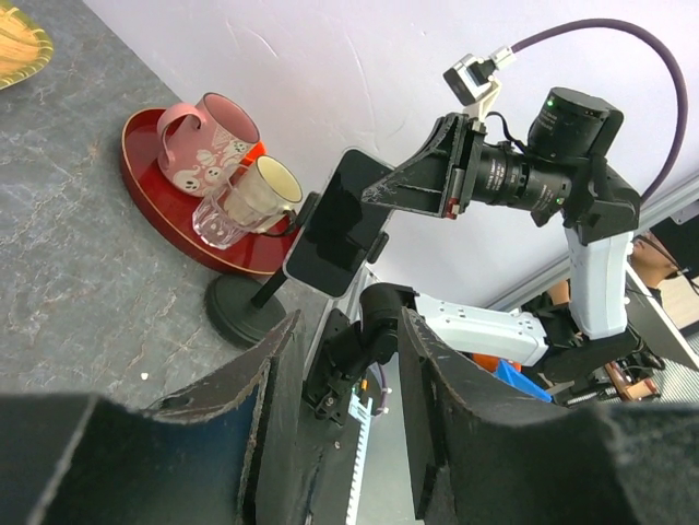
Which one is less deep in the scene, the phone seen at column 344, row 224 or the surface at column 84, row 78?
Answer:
phone seen at column 344, row 224
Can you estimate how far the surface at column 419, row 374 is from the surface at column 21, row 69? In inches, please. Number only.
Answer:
22.5
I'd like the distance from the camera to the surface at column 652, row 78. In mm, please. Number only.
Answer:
670
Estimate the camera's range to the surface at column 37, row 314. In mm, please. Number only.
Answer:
353
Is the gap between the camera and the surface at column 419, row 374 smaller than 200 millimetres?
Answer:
Yes.
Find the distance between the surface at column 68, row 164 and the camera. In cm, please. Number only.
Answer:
46.9
